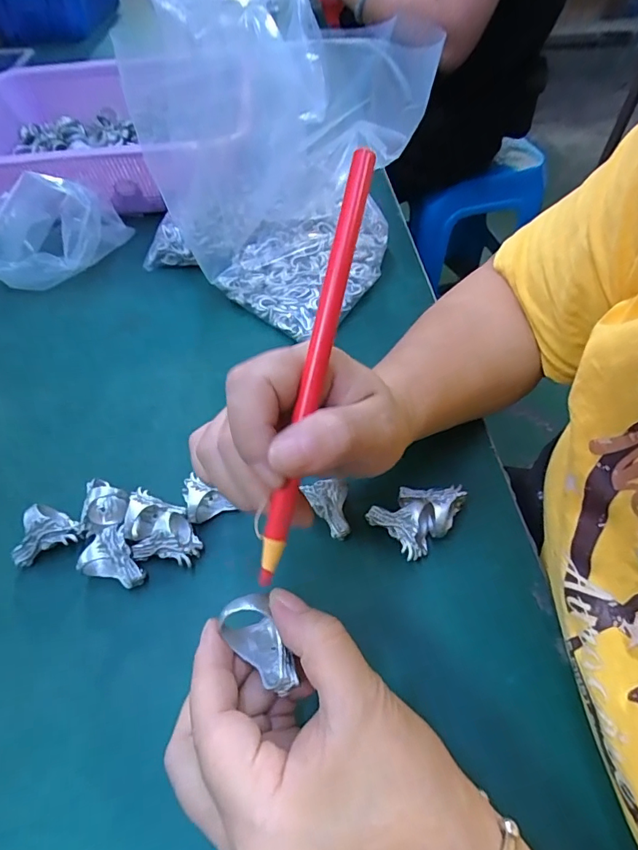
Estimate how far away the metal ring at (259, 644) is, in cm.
18.6
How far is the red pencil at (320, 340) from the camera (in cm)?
17.7
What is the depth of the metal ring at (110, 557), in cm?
27.7
